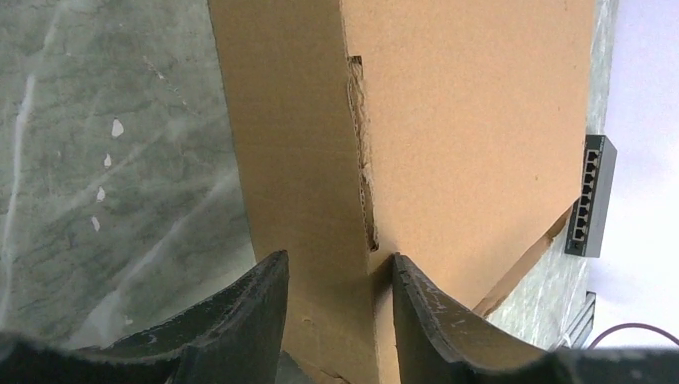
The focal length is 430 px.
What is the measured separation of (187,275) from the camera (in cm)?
15.9

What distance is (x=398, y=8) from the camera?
132 mm

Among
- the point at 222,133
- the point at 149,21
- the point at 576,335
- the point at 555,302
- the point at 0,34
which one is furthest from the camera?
the point at 576,335

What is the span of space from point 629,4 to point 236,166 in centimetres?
73.4

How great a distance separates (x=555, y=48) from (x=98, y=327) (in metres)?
0.260

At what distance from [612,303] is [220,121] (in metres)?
0.801

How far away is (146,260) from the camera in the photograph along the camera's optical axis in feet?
0.483

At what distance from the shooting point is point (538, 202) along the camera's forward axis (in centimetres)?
25.6

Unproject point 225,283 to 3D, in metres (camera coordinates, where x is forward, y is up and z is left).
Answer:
(0.171, -0.036, 0.045)

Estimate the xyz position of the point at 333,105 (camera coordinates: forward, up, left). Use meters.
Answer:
(0.126, 0.025, 0.002)

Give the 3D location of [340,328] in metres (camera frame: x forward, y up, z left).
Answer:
(0.155, -0.050, 0.000)

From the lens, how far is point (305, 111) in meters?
0.135

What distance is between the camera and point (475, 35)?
0.556ft

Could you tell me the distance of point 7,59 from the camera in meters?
0.115

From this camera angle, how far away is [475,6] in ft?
0.548

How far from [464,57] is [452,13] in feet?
0.058

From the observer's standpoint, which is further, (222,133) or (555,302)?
(555,302)

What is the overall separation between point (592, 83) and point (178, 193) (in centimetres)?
58.2

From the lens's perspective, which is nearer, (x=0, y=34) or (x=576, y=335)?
(x=0, y=34)

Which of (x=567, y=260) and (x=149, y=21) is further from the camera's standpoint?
(x=567, y=260)

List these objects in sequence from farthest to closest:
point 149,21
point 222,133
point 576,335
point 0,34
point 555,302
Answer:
1. point 576,335
2. point 555,302
3. point 222,133
4. point 149,21
5. point 0,34

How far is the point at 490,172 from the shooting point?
0.645 feet

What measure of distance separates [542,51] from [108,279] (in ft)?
0.746
